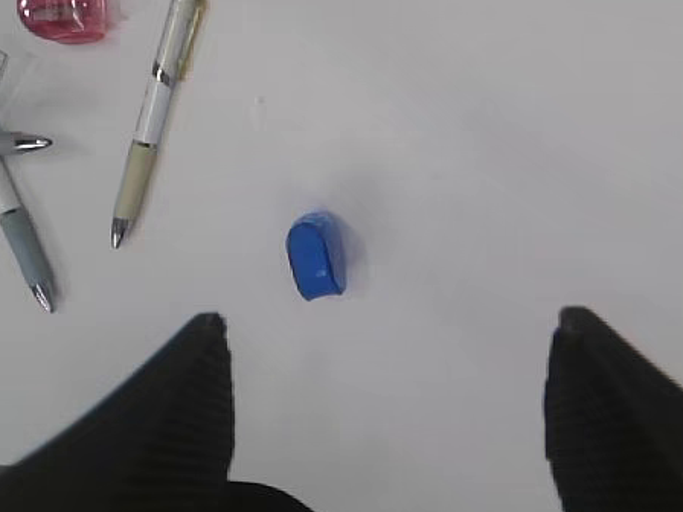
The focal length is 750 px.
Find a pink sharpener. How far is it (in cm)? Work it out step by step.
Pixel: (63, 0)
Opposite edges: (17, 4), (107, 4)
Span in pixels = 107 - 17 = 90 px
Real span ≈ 4.2 cm
Depth = focal length * real span / span in pixels = 750 * 4.2 / 90 = 35.0 cm
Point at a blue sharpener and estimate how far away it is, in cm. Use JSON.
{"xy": [316, 258], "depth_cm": 33.4}
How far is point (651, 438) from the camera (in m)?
0.081
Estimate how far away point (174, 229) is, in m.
0.379
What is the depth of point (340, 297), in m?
0.369
